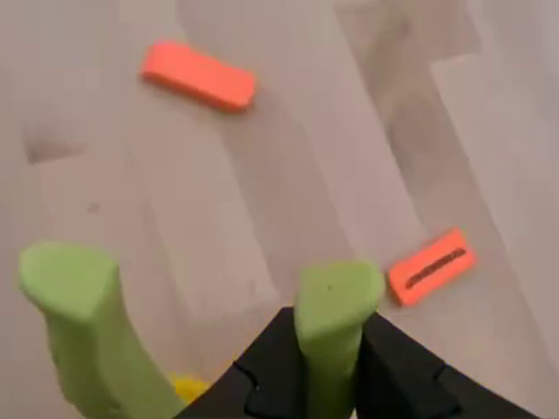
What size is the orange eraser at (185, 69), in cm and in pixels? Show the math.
Physical size ≈ 5.8 cm
Edge pixels: (146, 54), (252, 96)
Size in pixels = √((252 - 146)² + (96 - 54)²) = 114 px
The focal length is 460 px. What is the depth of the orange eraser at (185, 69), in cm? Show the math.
Distance = focal length × physical size / size in pixels = 460 × 5.8 / 114 = 23.4 cm
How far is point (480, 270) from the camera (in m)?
0.26
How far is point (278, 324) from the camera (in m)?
0.09
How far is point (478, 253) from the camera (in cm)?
26.3
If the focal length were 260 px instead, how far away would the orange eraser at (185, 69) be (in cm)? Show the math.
Distance = focal length × physical size / size in pixels = 260 × 5.8 / 114 = 13.2 cm
